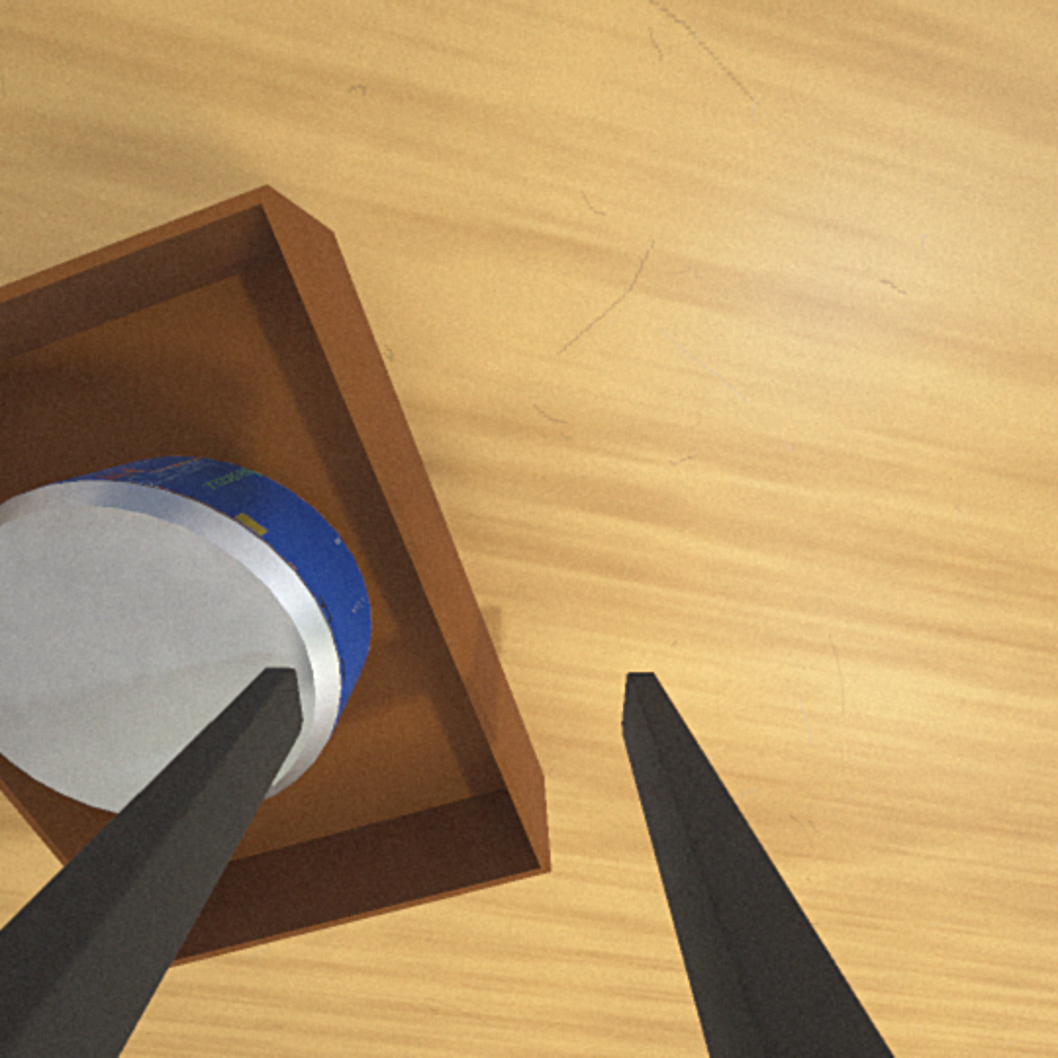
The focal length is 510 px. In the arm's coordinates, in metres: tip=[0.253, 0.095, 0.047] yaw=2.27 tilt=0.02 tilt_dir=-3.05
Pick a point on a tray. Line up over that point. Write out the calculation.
Tray: pixel (245, 394)
Going straight down, the gripper lands at: (476, 599)
Offset right in the image ≈ -0.055 m
Offset up in the image ≈ 0.056 m
Image right, in the arm's axes = (cos(yaw), sin(yaw)) = (cos(2.27), sin(2.27)) = (-0.644, 0.765)
Image up, in the arm's axes = (-sin(yaw), cos(yaw)) = (-0.765, -0.644)
Move = offset right × image right + offset up × image up = -0.055 × (-0.644, 0.765) + 0.056 × (-0.765, -0.644) = (-0.007, -0.078) m
Target = tip + move = (0.253, 0.095) + (-0.007, -0.078) = (0.246, 0.017) m
Distance to move = √((-0.007)² + (-0.078)²) = 0.078 m
Lined up before moving (within 0.02 m)? 0.078 ≥ 0.02, so no
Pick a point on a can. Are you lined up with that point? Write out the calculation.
Can: pixel (145, 620)
Going straight down, the gripper lands at: (476, 599)
Offset right in the image ≈ -0.065 m
Offset up in the image ≈ 0.013 m (measured parallel to the ground, though from here the point appears below the landing spot)
Image right, in the arm's axes = (cos(yaw), sin(yaw)) = (cos(2.27), sin(2.27)) = (-0.644, 0.765)
Image up, in the arm's axes = (-sin(yaw), cos(yaw)) = (-0.765, -0.644)
Move = offset right × image right + offset up × image up = -0.065 × (-0.644, 0.765) + 0.013 × (-0.765, -0.644) = (0.032, -0.058) m
Target = tip + move = (0.253, 0.095) + (0.032, -0.058) = (0.285, 0.037) m
Distance to move = √(0.032² + (-0.058)²) = 0.066 m
Lined up (within 0.02 m)? 0.066 ≥ 0.02, so no
